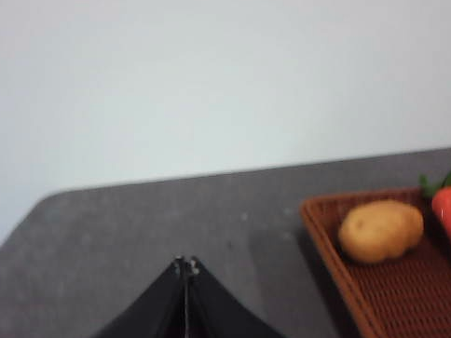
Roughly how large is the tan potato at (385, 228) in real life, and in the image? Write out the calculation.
Real span: about 8.8 cm
Endpoints: (340, 241), (422, 219)
Span in the image = sqrt((422 - 340)^2 + (241 - 219)^2) = 85 px
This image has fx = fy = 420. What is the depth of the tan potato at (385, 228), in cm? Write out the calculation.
Depth = focal length * real span / span in the image = 420 * 8.8 / 85 = 43.5 cm
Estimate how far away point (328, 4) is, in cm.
68.5
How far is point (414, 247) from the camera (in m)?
0.47
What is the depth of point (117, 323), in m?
0.09
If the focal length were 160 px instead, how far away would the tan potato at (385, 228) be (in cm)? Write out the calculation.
Depth = focal length * real span / span in the image = 160 * 8.8 / 85 = 16.6 cm
